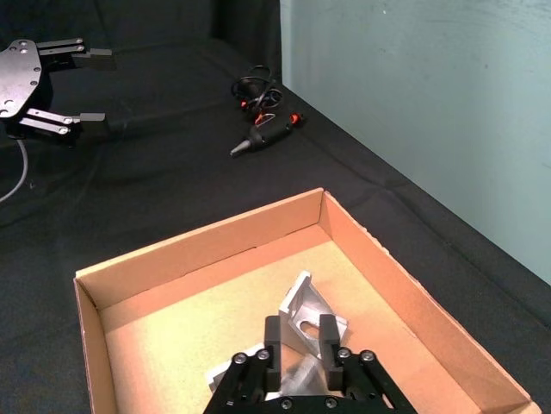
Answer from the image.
(1) Estimate depth: point <83, 374>.
Solution: Roughly 21.5 centimetres.
(2) Estimate depth: point <21, 298>.
Solution: Roughly 25.3 centimetres.
(3) Estimate depth: point <486, 148>.
Solution: Roughly 56.0 centimetres.
(4) Estimate depth: point <104, 194>.
Solution: Roughly 34.3 centimetres.
(5) Estimate depth: point <19, 83>.
Solution: Roughly 26.5 centimetres.
